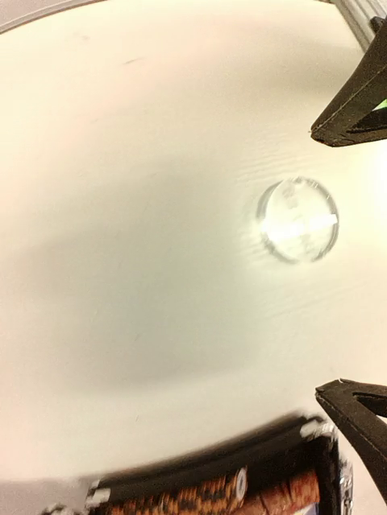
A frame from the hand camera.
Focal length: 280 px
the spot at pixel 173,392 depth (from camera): 19.1 cm.
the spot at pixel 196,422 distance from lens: 19.4 cm.
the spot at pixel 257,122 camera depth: 19.1 cm.
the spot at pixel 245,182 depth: 19.2 cm.
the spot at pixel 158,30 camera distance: 17.9 cm.
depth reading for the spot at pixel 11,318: 17.5 cm.
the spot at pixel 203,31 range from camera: 18.3 cm.
